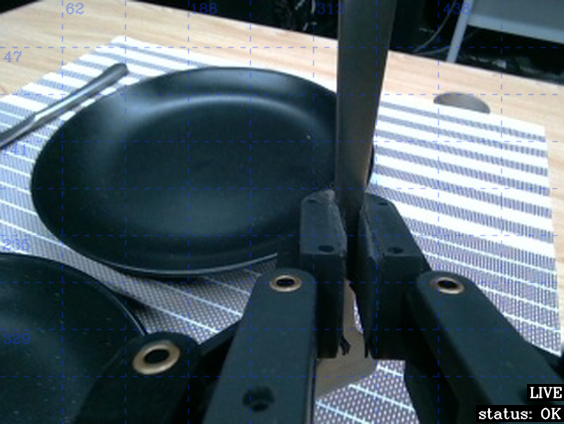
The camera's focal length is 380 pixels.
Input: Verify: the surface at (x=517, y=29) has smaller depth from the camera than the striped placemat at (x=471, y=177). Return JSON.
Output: {"estimate": false}
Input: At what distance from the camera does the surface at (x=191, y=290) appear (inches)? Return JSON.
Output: {"estimate_in": 8.2}
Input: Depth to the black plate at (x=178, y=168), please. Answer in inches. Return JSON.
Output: {"estimate_in": 10.5}
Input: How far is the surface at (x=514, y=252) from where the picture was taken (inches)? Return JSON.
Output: {"estimate_in": 8.6}
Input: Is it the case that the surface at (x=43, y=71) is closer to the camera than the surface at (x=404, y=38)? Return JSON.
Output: {"estimate": true}
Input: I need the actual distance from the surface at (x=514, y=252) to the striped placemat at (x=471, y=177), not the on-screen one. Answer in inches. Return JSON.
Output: {"estimate_in": 2.7}
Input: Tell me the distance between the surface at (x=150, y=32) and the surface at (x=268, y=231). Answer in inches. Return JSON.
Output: {"estimate_in": 13.8}
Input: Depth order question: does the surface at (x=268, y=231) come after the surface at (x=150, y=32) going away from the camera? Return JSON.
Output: {"estimate": false}
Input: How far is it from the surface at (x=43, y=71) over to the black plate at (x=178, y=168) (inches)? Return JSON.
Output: {"estimate_in": 8.9}
